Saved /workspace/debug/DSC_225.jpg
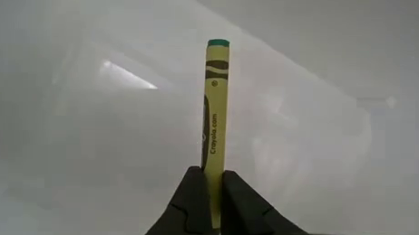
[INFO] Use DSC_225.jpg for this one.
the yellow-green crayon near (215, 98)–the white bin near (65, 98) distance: 84 mm
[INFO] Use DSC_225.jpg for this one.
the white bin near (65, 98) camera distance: 140 mm
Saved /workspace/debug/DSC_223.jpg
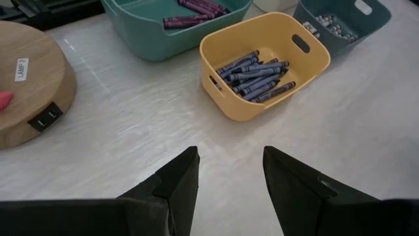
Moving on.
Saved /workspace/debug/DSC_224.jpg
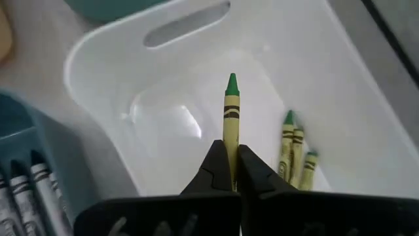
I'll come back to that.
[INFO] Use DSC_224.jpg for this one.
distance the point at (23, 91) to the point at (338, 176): 261 mm
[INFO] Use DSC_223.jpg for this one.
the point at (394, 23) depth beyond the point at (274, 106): 164 mm
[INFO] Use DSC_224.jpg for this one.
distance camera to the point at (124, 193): 162 mm
